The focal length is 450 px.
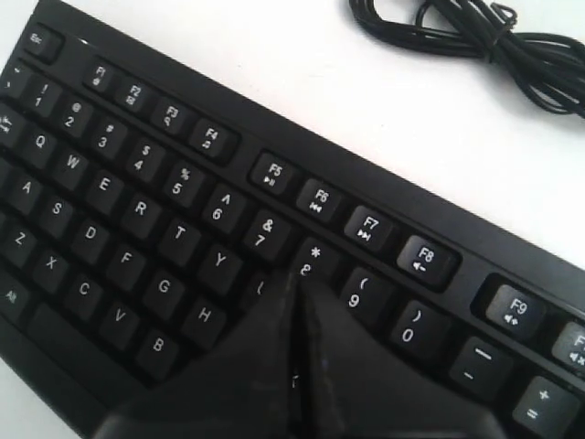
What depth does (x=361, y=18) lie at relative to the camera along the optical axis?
177 mm

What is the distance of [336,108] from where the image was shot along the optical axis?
17.7 cm

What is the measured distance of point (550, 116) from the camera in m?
0.155

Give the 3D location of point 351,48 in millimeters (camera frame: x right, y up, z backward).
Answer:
(24, 60, -179)

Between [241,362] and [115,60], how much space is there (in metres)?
0.156

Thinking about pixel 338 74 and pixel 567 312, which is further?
pixel 338 74

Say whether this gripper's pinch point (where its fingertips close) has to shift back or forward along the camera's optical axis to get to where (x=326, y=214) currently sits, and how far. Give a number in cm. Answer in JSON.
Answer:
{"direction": "forward", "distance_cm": 3.0}

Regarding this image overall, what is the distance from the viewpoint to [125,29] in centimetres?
20.9

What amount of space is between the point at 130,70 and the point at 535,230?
0.532 ft

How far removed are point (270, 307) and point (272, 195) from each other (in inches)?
2.71

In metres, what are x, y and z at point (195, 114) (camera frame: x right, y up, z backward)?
(-0.037, 0.033, -0.170)

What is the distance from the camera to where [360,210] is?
0.482 feet

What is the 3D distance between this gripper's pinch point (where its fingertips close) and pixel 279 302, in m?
0.027

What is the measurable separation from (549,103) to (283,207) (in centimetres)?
9.5

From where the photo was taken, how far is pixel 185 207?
0.545 feet

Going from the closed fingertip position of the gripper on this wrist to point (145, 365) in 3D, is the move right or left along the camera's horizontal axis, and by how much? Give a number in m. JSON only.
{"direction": "left", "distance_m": 0.054}

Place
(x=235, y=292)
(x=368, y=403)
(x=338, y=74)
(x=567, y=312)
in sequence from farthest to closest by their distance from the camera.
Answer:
1. (x=338, y=74)
2. (x=235, y=292)
3. (x=567, y=312)
4. (x=368, y=403)

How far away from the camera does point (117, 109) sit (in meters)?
0.184

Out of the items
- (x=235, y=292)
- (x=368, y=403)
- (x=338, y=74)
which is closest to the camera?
(x=368, y=403)

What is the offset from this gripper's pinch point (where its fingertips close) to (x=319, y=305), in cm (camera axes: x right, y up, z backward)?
(0.4, 1.2, 2.5)

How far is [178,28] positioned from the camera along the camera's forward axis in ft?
0.664

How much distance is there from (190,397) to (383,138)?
0.130 metres

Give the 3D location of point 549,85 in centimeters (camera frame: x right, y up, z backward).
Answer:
(8.5, 3.8, -15.0)

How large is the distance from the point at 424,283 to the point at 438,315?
0.033 ft

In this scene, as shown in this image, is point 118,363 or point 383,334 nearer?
point 383,334

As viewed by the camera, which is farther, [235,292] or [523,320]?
[235,292]

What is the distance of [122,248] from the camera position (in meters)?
0.172
